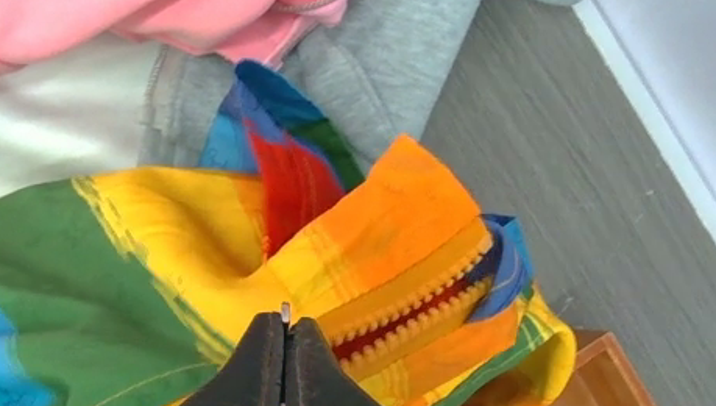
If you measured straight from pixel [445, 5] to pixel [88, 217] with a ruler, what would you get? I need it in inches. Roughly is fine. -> 8 inches
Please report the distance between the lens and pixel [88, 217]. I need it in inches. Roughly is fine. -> 10 inches
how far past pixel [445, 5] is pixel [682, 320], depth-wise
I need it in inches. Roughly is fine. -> 3 inches
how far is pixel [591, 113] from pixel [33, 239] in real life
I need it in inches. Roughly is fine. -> 13 inches
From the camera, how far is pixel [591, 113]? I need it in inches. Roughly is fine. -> 17 inches
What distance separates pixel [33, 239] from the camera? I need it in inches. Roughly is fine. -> 10 inches
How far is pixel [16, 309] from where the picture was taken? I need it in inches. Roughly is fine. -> 10 inches
